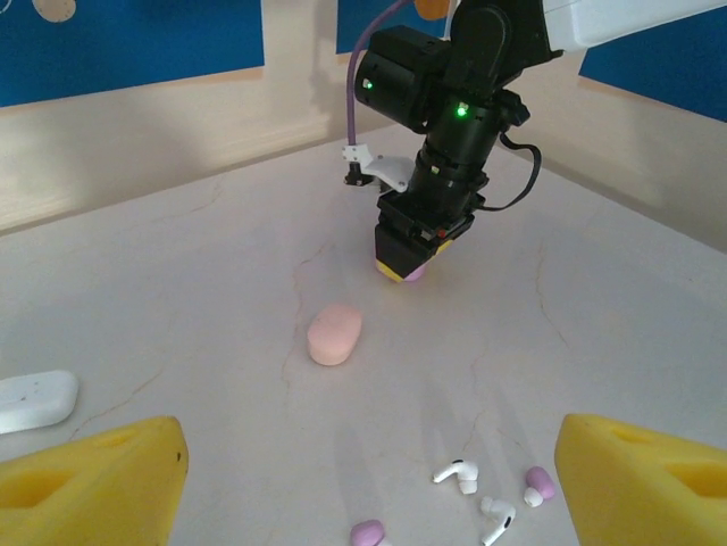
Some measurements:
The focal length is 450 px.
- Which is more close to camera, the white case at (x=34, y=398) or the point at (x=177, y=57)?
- The white case at (x=34, y=398)
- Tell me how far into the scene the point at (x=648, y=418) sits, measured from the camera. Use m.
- 0.373 meters
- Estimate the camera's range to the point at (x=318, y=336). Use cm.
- 38.3 centimeters
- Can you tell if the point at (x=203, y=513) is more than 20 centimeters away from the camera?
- Yes
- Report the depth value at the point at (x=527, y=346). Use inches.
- 16.7 inches
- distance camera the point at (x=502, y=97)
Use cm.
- 34.2 centimeters
